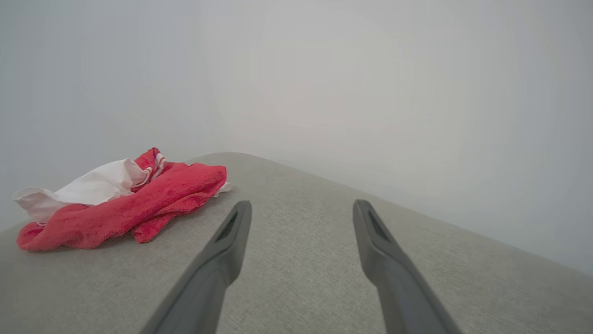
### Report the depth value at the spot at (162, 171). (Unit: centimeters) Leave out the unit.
36.8

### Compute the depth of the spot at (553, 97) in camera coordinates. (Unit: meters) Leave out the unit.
0.326

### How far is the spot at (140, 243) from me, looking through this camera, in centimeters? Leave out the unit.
29.3

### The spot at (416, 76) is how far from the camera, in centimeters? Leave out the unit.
42.4

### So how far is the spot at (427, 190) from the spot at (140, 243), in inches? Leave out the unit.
18.9

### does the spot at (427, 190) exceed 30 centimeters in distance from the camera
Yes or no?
Yes

